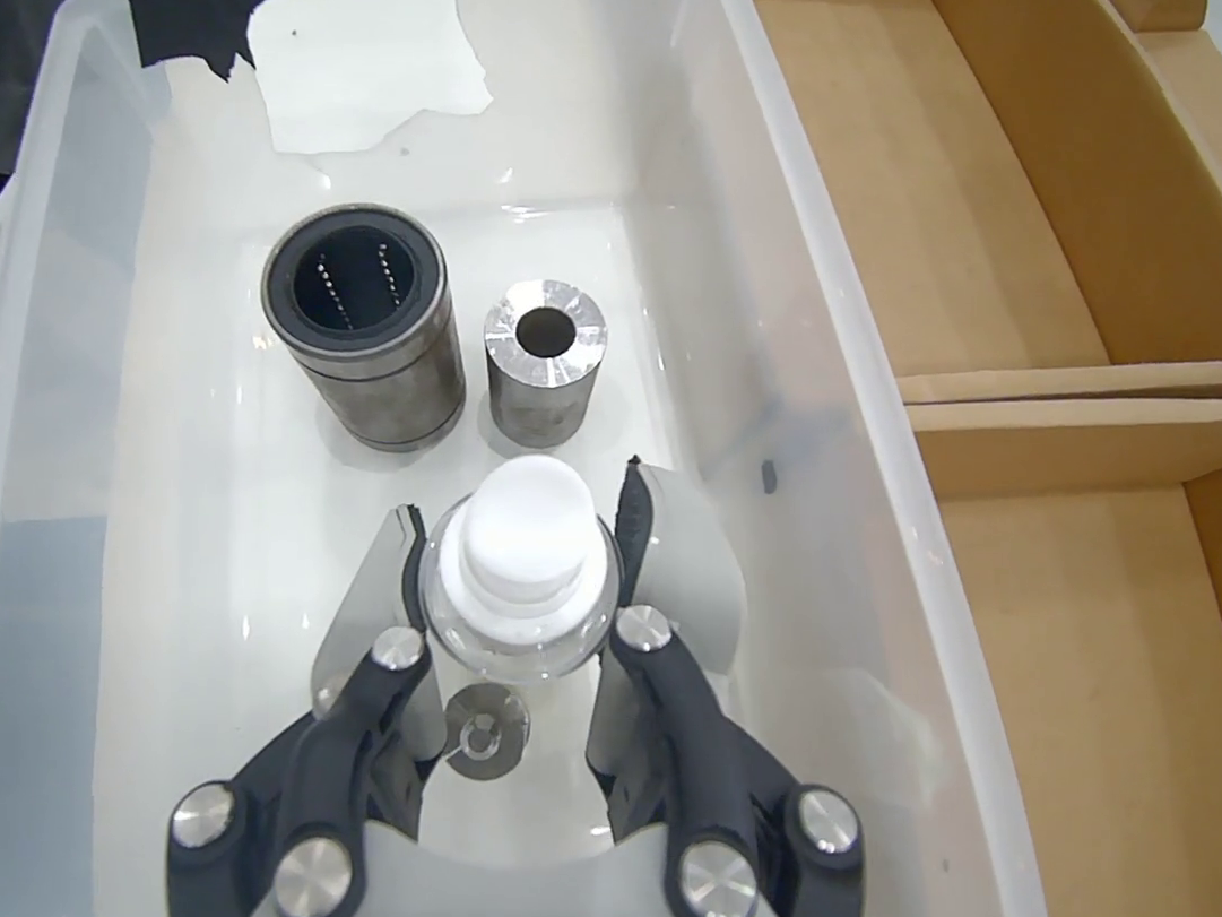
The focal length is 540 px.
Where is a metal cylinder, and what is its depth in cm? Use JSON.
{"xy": [355, 288], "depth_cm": 17.7}
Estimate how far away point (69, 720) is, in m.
0.12
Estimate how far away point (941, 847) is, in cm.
10.3
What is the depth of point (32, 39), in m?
0.29
